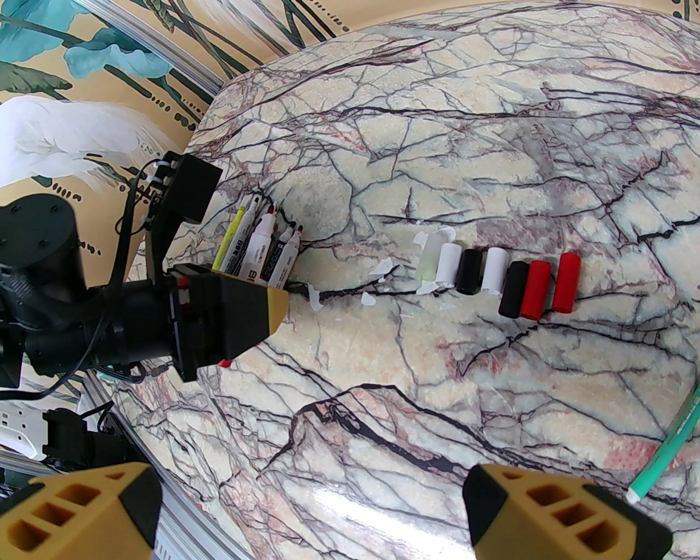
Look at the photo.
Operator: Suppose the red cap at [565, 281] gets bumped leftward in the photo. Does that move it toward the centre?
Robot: yes
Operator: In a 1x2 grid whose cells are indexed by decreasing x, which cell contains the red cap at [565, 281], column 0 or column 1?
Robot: column 0
